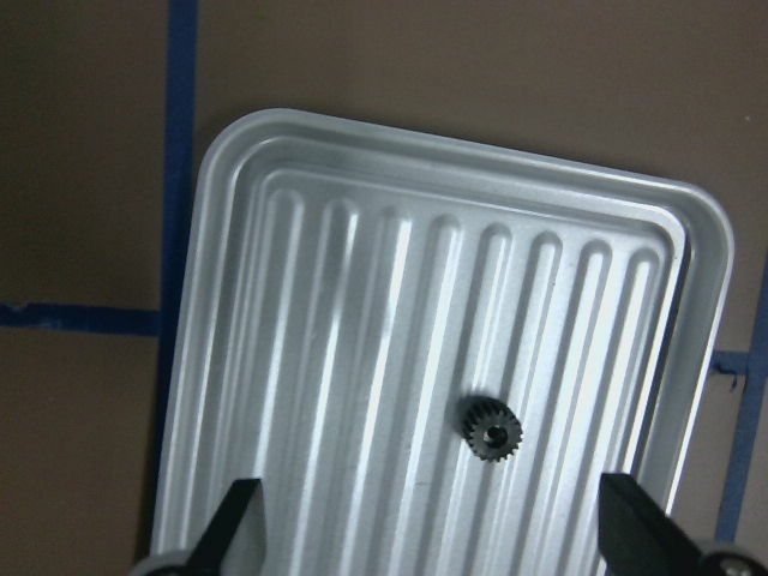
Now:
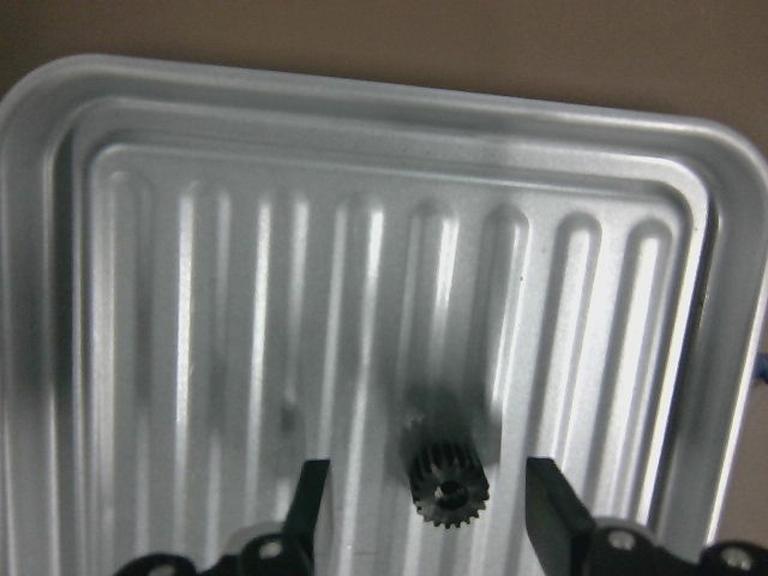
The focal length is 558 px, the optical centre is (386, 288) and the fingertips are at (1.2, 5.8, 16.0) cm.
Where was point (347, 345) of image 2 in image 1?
[426, 324]
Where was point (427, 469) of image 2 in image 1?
[480, 417]
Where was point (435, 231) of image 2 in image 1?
[496, 246]
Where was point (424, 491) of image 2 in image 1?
[477, 433]
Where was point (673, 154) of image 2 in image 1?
[664, 204]
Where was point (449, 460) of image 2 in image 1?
[496, 411]
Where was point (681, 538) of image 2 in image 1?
[654, 483]
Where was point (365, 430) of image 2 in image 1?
[432, 389]
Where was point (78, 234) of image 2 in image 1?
[247, 230]
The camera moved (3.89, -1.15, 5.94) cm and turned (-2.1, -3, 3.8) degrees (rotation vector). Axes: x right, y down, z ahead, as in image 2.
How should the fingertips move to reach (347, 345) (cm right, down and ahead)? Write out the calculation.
Same point in image 1: (426, 324)
Lens distortion: small
Without the rotation = (426, 324) rotated by (2.1, 3, -3.8) degrees = (457, 300)
Disparity in x = 457 - 347 = 110 px
Pixels from centre = 457 - 386 = 71 px
Depth = (focal length * move right - pixels from centre * move ahead) / disparity = (558 * 3.89 - 71 * 5.94) / 110 = (2170.62 - 421.74) / 110 = 1748.88 / 110 = 15.9 cm
Right of the camera = (x - centre x) * depth / focal length = (347 - 386) * 15.9 / 558 = -1.1 cm
Down from the camera = (y - centre y) * depth / focal length = (345 - 288) * 15.9 / 558 = 1.6 cm
Offset = (right, down, depth) - fingertips = (-1.1, 1.6, 15.9) - (1.2, 5.8, 16.0) = (-2.3, -4.2, -0.1) cm
If I closed now, would that point be between the fingertips? no
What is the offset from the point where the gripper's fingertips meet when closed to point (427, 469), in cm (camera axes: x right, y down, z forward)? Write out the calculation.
Same point in image 1: (480, 417)
Lens distortion: small
Without the rotation = (480, 417) rotated by (2.1, 3, -3.8) degrees = (517, 389)
Disparity in x = 517 - 427 = 90 px
Pixels from centre = 517 - 386 = 131 px
Depth = (focal length * move right - pixels from centre * move ahead) / disparity = (558 * 3.89 - 131 * 5.94) / 90 = (2170.62 - 778.14) / 90 = 1392.48 / 90 = 15.5 cm
Right of the camera = (x - centre x) * depth / focal length = (427 - 386) * 15.5 / 558 = 1.1 cm
Down from the camera = (y - centre y) * depth / focal length = (469 - 288) * 15.5 / 558 = 5.0 cm
Offset = (right, down, depth) - fingertips = (1.1, 5.0, 15.5) - (1.2, 5.8, 16.0) = (-0.1, -0.8, -0.5) cm
If I closed now, would that point be between the fingertips? yes
